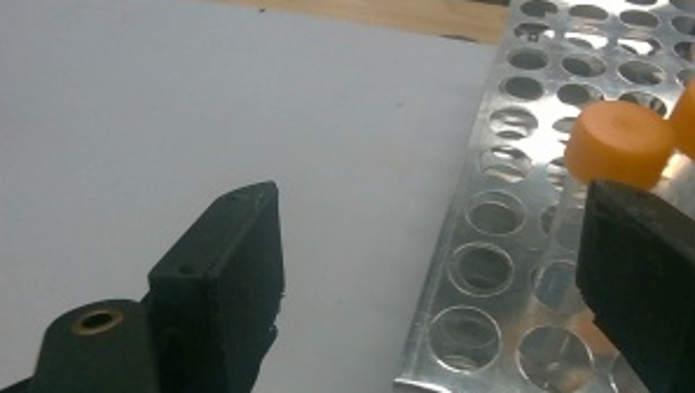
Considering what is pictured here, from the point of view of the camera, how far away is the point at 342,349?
0.21 metres

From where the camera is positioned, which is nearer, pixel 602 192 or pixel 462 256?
pixel 602 192

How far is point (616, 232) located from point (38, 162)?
1.035 feet

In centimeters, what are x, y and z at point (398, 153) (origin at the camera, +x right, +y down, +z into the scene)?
(3.0, -2.4, 29.0)

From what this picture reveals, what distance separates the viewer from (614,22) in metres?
0.23

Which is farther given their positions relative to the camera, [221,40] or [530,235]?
[221,40]

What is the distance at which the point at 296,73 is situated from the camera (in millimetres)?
352

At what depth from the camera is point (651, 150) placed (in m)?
0.10

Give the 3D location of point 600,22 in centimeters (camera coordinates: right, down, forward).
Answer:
(12.0, -8.3, 23.5)

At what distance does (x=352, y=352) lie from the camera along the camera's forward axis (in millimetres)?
209

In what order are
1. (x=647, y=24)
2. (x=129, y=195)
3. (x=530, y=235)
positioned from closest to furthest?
(x=530, y=235)
(x=647, y=24)
(x=129, y=195)

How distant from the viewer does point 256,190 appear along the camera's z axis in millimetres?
99

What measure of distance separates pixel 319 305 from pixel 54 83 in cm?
26.0

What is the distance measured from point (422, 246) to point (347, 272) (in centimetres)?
3.8

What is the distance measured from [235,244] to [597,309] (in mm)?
68

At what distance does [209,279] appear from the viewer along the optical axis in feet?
0.23

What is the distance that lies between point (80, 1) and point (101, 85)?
13.4 centimetres

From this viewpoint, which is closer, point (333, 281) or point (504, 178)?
point (504, 178)

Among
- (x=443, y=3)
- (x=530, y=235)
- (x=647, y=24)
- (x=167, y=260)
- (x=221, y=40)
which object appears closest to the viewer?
(x=167, y=260)

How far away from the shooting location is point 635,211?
0.271 ft

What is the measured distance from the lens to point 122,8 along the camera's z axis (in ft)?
1.42

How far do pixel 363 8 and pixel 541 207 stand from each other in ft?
1.11

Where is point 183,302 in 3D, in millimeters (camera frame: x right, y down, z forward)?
(-23, 15, 72)
